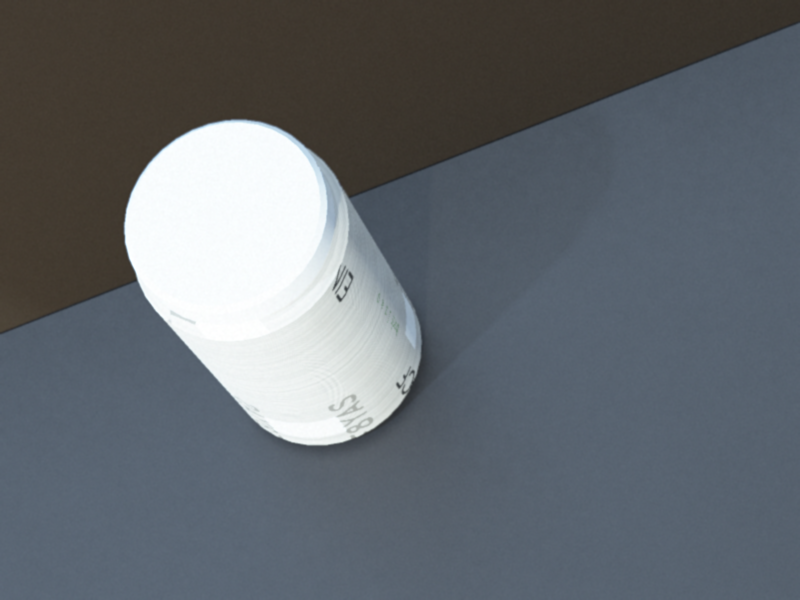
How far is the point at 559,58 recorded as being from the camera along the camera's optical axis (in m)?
1.55

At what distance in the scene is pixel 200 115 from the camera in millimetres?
1478

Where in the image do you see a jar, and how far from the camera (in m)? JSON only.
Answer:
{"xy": [273, 281], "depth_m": 0.770}

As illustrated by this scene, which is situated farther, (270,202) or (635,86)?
(635,86)

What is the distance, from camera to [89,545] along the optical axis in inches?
35.81

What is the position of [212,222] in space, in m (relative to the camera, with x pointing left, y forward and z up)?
(0.065, 0.784, 0.027)

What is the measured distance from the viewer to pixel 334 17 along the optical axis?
1.42m

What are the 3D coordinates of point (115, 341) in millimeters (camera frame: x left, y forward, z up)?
(117, 940, -17)

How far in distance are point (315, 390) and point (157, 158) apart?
0.356 ft

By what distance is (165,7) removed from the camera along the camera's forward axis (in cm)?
135.7

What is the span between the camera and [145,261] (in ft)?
2.57

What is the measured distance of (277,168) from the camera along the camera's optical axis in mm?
786

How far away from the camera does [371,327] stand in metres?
0.84

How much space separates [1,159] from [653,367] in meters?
0.68

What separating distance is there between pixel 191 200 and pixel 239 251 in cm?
2.7

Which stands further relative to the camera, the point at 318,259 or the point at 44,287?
the point at 44,287

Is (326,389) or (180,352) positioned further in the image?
(180,352)

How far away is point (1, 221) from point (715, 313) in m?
0.75
